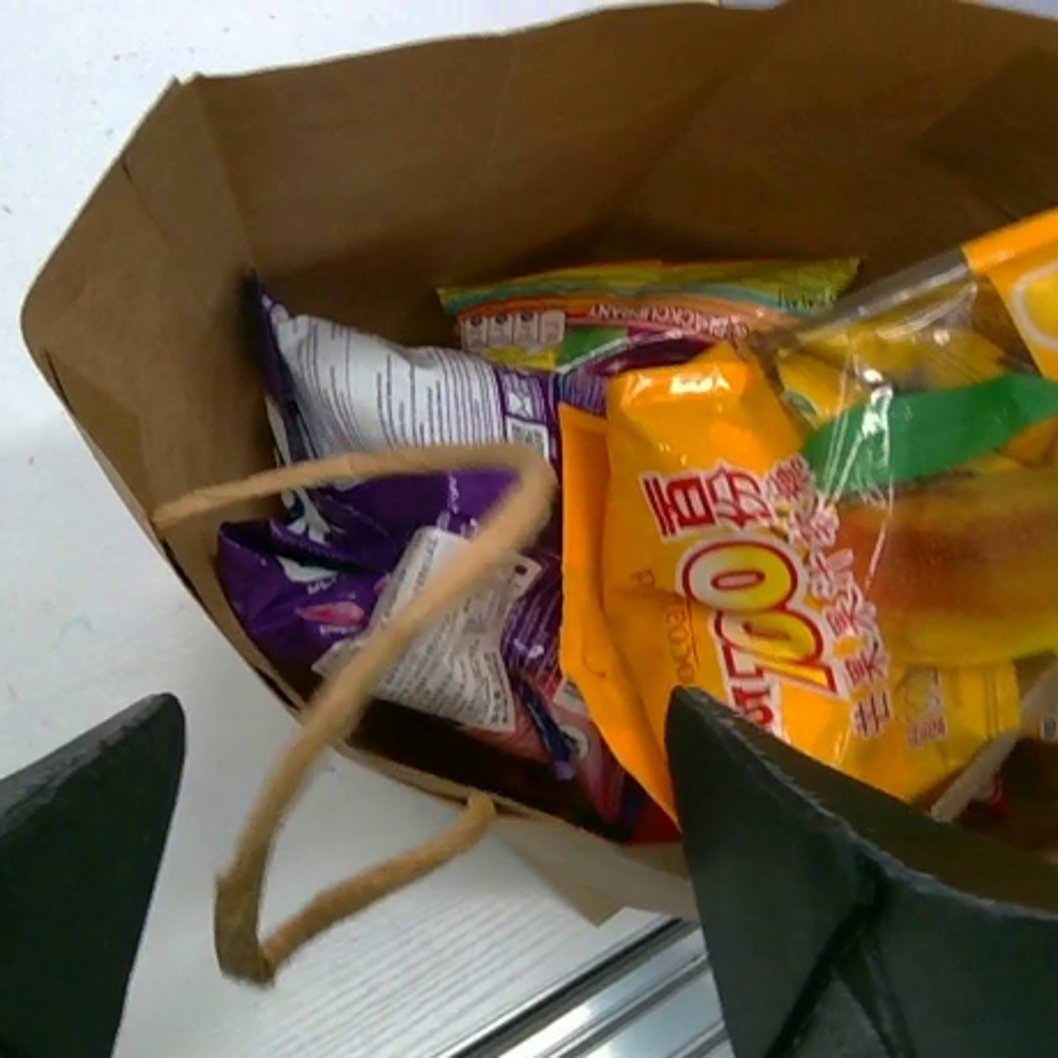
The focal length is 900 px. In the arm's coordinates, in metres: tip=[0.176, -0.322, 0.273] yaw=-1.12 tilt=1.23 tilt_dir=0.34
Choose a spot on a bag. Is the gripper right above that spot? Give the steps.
Bag: pixel (883, 132)
Spot straight below the gripper: (277, 830)
Error right in the picture ≈ 0.113 m
Error up in the picture ≈ 0.149 m
Picture right, in the arm's axes = (cos(yaw), sin(yaw)) = (cos(-1.12), sin(-1.12)) = (0.436, -0.900)
Picture up, in the arm's axes = (-sin(yaw), cos(yaw)) = (0.900, 0.436)
Move = error right × picture right + error up × picture up = 0.113 × (0.436, -0.900) + 0.149 × (0.900, 0.436) = (0.183, -0.037) m
Target = tip + move = (0.176, -0.322) + (0.183, -0.037) = (0.359, -0.359) m
Distance to move = √(0.183² + (-0.037)²) = 0.187 m
Lined up (within 0.02 m)? 0.187 ≥ 0.02, so no
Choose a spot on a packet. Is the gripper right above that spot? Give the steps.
Packet: pixel (586, 323)
Spot straight below the gripper: (277, 830)
Error right in the picture ≈ 0.067 m
Error up in the picture ≈ 0.138 m
Picture right, in the arm's axes = (cos(yaw), sin(yaw)) = (cos(-1.12), sin(-1.12)) = (0.436, -0.900)
Picture up, in the arm's axes = (-sin(yaw), cos(yaw)) = (0.900, 0.436)
Move = error right × picture right + error up × picture up = 0.067 × (0.436, -0.900) + 0.138 × (0.900, 0.436) = (0.153, 0.000) m
Target = tip + move = (0.176, -0.322) + (0.153, 0.000) = (0.329, -0.322) m
Distance to move = √(0.153² + 0.000²) = 0.153 m
Lined up (within 0.02 m)? 0.153 ≥ 0.02, so no
